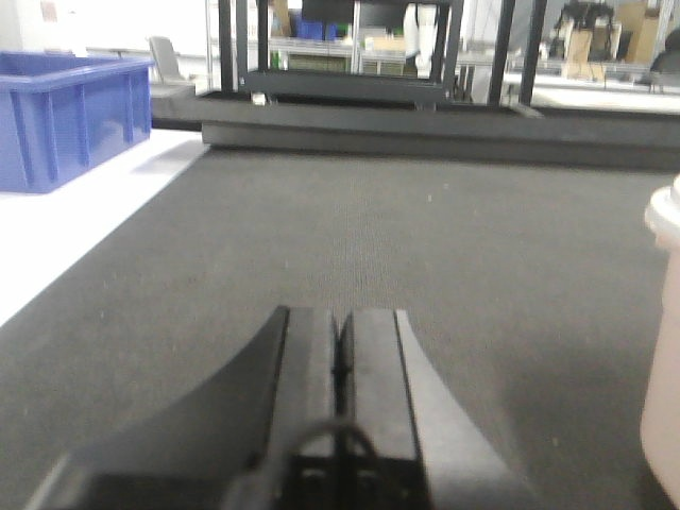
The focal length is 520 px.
What's nearer the camera in this picture, the blue plastic bin at pixel column 64, row 118 or the point at column 269, row 440? Return JSON. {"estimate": "point at column 269, row 440"}
Depth of the point at column 641, row 389 from the viewer? Answer in mm. Return JSON. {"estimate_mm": 349}
From where this photo was taken, how far away is the point at column 75, row 405? Answer in mm. Return JSON. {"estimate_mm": 315}
Tell me the distance from the viewpoint to the point at column 216, row 464. Answer in mm. Return JSON. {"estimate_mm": 62}
More than 600 mm between the camera and the point at column 571, row 159? Return JSON. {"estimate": true}
What's the depth to the point at column 163, row 286? Answer in mm. Return JSON. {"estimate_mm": 466}
Distance from camera to the point at column 486, row 125: does it exceed 610 mm? Return JSON. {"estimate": true}
